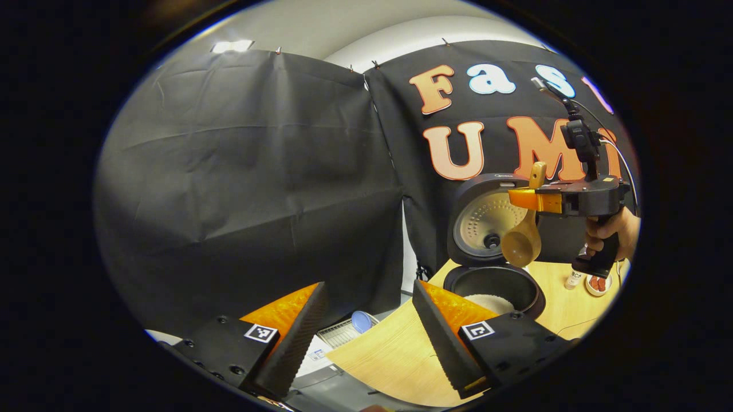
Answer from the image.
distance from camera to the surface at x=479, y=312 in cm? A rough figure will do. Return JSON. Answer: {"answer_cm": 8}
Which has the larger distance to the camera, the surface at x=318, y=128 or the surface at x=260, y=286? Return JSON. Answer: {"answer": "surface at x=318, y=128"}
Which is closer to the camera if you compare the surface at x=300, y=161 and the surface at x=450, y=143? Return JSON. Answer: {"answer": "surface at x=300, y=161"}
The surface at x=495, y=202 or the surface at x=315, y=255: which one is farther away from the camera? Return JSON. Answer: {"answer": "surface at x=315, y=255"}
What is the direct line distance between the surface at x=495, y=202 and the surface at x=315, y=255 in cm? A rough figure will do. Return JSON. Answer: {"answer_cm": 65}
